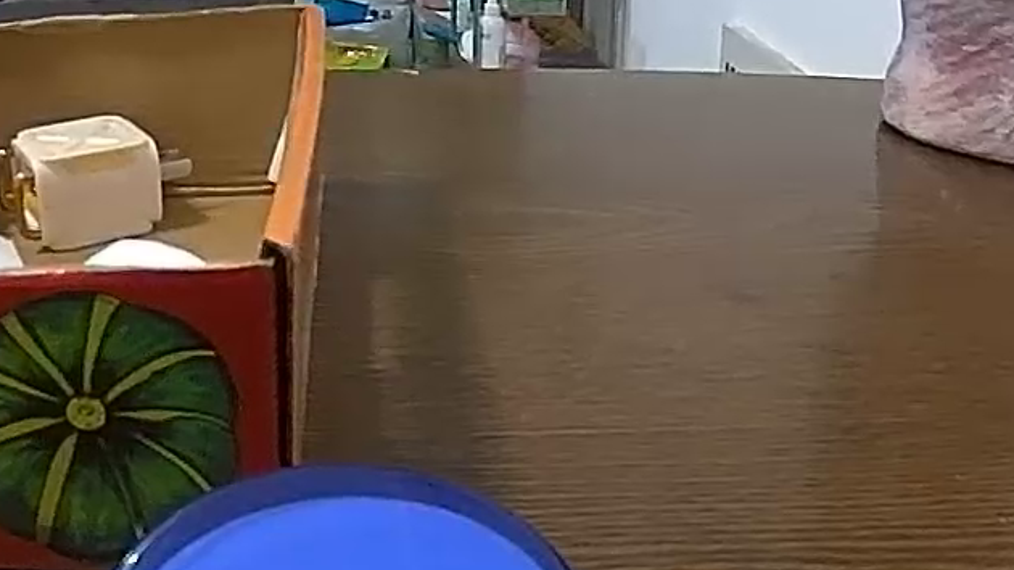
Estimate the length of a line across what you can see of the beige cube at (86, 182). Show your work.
Real size ≈ 4.9 cm
Edges: (17, 196), (161, 169)
Apparent size = √((161 - 17)² + (196 - 169)²) = 147 px
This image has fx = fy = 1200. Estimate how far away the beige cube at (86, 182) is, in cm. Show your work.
Distance from the camera = focal length × real size / apparent size = 1200 × 4.9 / 147 = 40.0 cm
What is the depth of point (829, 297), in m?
0.360
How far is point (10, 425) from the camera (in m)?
0.222
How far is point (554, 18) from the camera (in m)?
1.976
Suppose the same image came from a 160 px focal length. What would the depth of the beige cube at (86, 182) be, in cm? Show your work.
Distance from the camera = focal length × real size / apparent size = 160 × 4.9 / 147 = 5.3 cm
